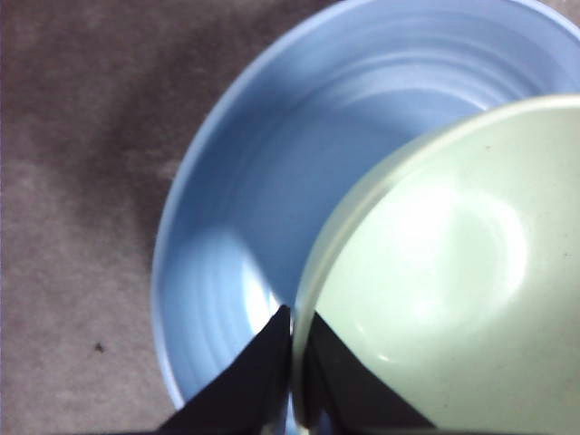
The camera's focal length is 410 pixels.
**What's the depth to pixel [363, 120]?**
The distance between the camera and pixel [363, 120] comes out to 15.4 cm.

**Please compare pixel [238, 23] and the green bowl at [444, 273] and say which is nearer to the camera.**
Checking pixel [238, 23] against the green bowl at [444, 273], the one with less depth is pixel [238, 23].

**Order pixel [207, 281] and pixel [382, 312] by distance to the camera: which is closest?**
Looking at pixel [207, 281] and pixel [382, 312], the camera sits closer to pixel [207, 281].

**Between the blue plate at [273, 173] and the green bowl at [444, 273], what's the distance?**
The distance separating the blue plate at [273, 173] and the green bowl at [444, 273] is roughly 8.4 cm.

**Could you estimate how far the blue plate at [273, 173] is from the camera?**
In this image, the depth of the blue plate at [273, 173] is roughly 14.8 cm.

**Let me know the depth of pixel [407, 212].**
The picture puts pixel [407, 212] at a depth of 15.9 cm.

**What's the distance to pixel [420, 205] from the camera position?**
From the lens, pixel [420, 205] is about 15.9 cm away.

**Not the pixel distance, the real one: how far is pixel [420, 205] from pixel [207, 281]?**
The Euclidean distance from pixel [420, 205] to pixel [207, 281] measures 8.5 cm.

